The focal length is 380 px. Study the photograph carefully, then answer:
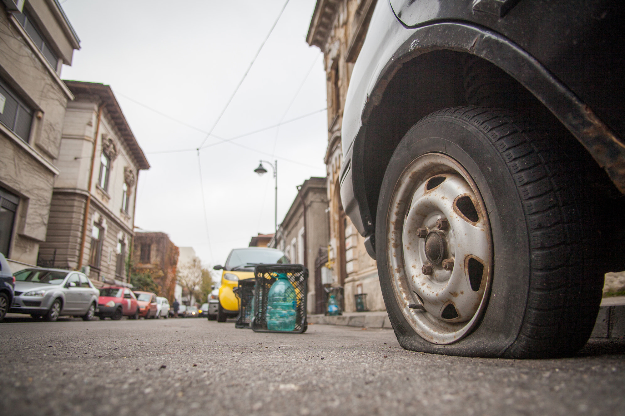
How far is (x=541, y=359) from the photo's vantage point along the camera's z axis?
51.7 inches

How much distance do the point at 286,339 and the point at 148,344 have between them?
124cm

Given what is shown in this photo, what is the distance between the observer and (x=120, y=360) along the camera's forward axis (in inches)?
64.7

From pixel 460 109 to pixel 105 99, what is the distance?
21569 millimetres

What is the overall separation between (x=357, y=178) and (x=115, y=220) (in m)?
23.4

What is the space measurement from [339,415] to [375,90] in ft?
5.00

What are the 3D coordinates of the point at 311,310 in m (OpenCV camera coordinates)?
(-0.05, 4.45, 16.59)

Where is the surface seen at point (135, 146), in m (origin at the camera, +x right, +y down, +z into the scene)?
(-11.23, -3.91, 24.42)

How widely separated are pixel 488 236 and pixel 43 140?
15.9m

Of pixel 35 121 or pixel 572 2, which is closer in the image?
pixel 572 2

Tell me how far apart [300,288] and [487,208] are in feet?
11.8

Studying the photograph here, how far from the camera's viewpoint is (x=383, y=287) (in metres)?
2.09

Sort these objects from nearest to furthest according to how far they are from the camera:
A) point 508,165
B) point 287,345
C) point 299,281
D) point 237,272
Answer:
1. point 508,165
2. point 287,345
3. point 299,281
4. point 237,272

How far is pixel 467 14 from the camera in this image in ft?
4.32

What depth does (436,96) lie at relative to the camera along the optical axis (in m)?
2.01

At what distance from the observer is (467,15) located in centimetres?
132

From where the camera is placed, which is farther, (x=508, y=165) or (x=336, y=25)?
(x=336, y=25)

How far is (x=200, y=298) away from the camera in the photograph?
184ft

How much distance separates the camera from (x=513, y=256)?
129 cm

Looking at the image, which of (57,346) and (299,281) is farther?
(299,281)

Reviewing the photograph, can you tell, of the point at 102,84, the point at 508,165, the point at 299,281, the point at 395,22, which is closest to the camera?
the point at 508,165

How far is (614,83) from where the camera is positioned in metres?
1.00

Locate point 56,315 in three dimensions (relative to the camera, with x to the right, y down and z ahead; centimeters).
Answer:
(-648, 272, 974)
